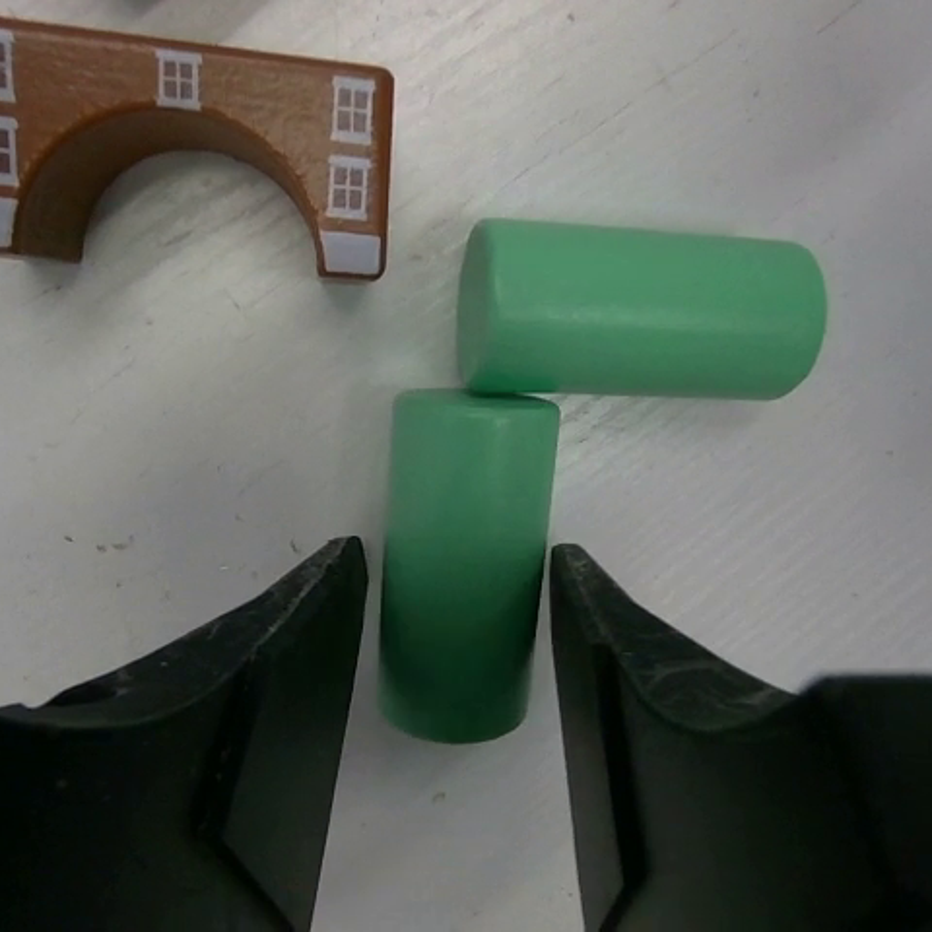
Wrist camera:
Q: If x-coordinates increased from the right edge toward the left edge, would the green cylinder at column 567, row 309 have a higher x-coordinate than the brown arch at column 59, row 195?
A: No.
Q: Suppose the robot is aiming for the brown arch at column 59, row 195 but is positioned above the green cylinder at column 567, row 309 by mistake. To fix this, should it move right or left?
A: Left.
